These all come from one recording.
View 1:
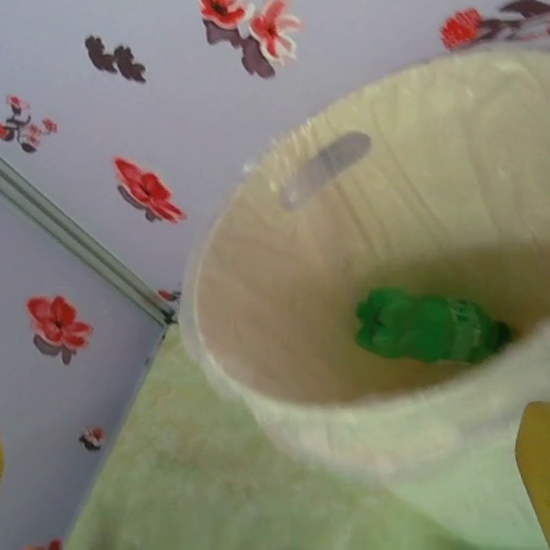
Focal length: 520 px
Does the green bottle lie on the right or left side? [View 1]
Right.
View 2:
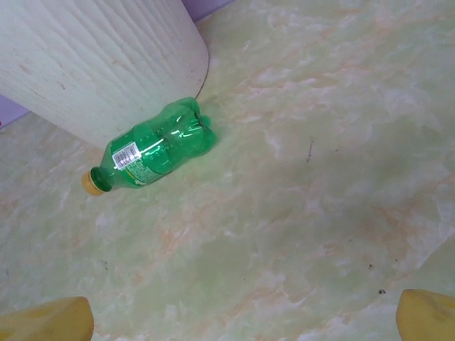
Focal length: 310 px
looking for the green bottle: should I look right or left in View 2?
Left.
